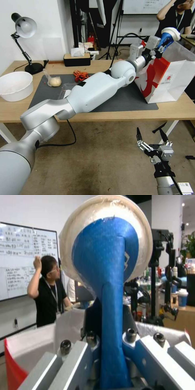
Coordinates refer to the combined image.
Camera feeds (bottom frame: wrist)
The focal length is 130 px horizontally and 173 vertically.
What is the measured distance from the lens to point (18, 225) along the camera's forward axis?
86.60 inches

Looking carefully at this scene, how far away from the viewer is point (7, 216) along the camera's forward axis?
213.9cm

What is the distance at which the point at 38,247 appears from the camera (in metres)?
2.513

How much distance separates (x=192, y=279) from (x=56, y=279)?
1.592 metres

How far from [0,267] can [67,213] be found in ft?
5.789

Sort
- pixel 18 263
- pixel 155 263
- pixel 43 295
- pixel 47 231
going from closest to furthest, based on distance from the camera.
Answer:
pixel 155 263 < pixel 43 295 < pixel 18 263 < pixel 47 231

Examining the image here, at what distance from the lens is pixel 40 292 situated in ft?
5.192

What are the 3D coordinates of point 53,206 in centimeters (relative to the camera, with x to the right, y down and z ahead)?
(-95.3, -137.9, 280.3)

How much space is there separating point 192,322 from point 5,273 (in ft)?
8.427

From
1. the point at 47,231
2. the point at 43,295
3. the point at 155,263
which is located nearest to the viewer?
the point at 155,263

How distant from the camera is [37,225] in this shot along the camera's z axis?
8.360 feet

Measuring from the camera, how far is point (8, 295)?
2.109 meters

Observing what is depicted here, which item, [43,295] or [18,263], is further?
[18,263]

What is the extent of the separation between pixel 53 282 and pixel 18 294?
939mm

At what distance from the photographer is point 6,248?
6.766ft

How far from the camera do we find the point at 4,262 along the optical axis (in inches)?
80.47

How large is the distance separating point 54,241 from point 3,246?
1001 mm

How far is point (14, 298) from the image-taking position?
2184mm

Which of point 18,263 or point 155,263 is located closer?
point 155,263

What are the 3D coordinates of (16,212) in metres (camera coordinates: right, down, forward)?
(-1.399, -1.044, 2.247)

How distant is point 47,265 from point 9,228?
1089 millimetres

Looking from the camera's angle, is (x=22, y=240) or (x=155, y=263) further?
(x=22, y=240)

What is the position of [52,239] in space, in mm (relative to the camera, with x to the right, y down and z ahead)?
(-946, -835, 2755)
